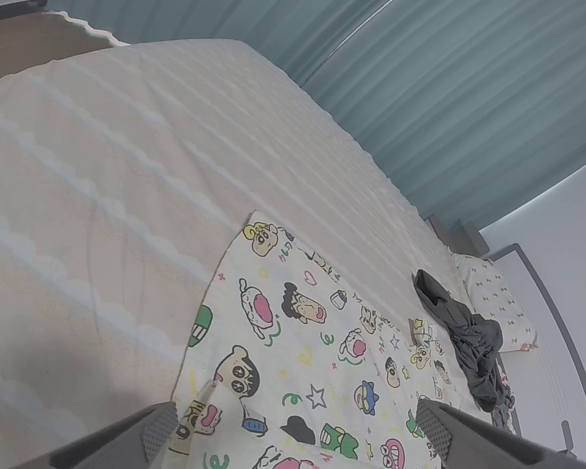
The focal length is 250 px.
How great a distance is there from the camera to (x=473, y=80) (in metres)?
1.134

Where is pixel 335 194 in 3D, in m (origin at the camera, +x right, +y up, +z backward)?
(0.093, 0.090, -0.569)

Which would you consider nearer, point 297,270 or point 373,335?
point 297,270

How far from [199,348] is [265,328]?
0.235 ft

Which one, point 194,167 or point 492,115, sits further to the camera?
point 492,115

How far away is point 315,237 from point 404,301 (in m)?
0.271

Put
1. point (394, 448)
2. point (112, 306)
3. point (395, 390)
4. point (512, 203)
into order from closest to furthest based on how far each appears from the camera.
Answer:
point (112, 306), point (394, 448), point (395, 390), point (512, 203)

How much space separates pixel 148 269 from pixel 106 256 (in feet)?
0.113

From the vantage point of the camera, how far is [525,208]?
1569 millimetres

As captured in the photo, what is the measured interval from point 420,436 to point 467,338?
0.443 metres

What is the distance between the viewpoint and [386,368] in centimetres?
31.7

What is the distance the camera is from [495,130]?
1282mm

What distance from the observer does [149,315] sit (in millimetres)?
163

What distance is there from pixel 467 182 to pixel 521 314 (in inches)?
36.19

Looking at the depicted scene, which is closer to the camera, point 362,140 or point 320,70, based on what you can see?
point 320,70

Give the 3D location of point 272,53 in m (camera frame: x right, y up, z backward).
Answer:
(-0.104, 0.934, -1.197)

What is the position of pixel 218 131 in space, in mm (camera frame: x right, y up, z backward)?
(-115, 163, -386)

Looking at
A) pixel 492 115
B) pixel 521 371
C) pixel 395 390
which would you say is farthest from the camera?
pixel 492 115

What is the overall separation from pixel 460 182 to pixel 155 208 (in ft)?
6.108

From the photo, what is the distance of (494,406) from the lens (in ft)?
1.586

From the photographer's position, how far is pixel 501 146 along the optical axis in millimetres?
1341

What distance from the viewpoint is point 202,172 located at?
0.989 feet

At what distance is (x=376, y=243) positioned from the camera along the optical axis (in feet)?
1.901
